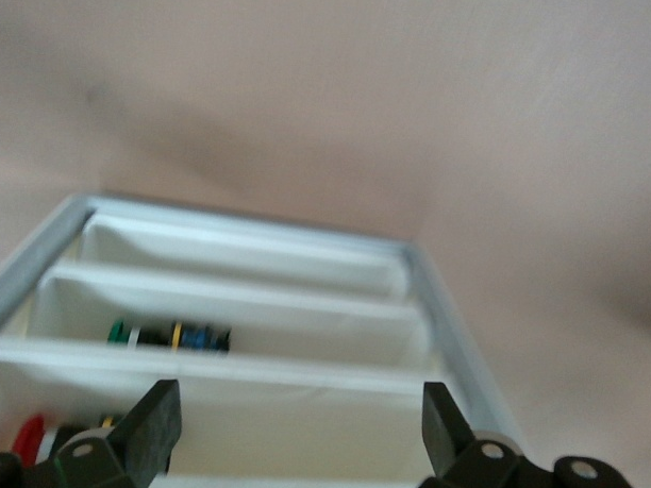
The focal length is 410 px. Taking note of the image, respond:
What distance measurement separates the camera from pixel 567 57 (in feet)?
0.946

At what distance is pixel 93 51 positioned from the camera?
0.270 metres

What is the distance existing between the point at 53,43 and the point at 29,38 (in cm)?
1.4

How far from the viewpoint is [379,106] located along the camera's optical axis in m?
0.300

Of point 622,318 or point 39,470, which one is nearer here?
point 39,470

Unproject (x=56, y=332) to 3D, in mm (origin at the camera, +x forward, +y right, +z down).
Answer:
(264, -173, 57)

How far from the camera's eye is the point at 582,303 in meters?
0.420

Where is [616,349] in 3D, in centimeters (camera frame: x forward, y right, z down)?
(46.3, 33.2, 12.0)

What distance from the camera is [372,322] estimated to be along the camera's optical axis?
0.971 ft

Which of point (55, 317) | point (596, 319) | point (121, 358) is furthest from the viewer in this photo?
point (596, 319)

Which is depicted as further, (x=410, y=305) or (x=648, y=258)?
(x=648, y=258)

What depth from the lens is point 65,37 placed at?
0.870 feet

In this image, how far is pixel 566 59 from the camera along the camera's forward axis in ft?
0.947

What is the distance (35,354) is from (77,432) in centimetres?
5.6

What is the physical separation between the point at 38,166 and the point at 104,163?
49mm

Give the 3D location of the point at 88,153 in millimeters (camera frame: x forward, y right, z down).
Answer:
(307, -176, -67)

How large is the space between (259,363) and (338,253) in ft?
0.464

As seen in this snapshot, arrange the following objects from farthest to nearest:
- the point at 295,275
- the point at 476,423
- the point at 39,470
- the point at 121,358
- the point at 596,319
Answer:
the point at 596,319 > the point at 295,275 > the point at 476,423 > the point at 121,358 > the point at 39,470

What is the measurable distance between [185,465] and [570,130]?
1.197 ft

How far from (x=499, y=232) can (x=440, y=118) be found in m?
0.123

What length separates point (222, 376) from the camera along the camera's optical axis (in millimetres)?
215

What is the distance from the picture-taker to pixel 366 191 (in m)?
0.337

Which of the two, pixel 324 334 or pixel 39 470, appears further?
pixel 324 334
